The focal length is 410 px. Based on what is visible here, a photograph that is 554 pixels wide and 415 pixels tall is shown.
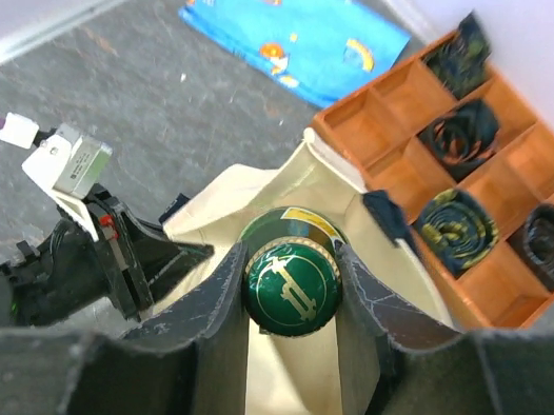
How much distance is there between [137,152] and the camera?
1.694 feet

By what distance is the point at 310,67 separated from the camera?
1.855 feet

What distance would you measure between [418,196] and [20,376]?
537 millimetres

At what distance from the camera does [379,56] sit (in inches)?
22.86

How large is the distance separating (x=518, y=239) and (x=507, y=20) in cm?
27.7

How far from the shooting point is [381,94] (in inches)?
21.57

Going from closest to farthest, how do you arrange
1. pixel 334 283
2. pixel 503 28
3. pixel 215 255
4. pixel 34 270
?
pixel 334 283
pixel 34 270
pixel 215 255
pixel 503 28

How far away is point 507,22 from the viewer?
502mm

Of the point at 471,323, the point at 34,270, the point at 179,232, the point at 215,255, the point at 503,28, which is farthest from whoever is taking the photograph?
the point at 503,28

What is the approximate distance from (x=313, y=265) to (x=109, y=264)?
236 millimetres

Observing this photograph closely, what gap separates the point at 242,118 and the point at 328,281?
0.458m

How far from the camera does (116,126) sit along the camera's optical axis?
52.4 centimetres

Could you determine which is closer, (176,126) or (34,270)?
(34,270)

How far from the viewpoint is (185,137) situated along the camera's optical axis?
20.79 inches

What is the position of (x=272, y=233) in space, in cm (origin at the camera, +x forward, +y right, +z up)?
(13.9, -0.1, -0.9)

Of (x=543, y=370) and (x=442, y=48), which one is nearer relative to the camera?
(x=543, y=370)

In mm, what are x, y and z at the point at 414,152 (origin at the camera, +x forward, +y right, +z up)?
(512, 174, 70)

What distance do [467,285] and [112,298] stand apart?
403 mm

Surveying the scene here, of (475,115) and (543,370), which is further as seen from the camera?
(475,115)

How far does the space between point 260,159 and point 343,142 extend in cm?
11.2

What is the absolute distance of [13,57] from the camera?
21.29 inches

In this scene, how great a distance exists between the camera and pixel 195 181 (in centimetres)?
51.1

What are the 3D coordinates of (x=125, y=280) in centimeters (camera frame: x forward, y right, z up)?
(33.0, -11.9, -5.8)
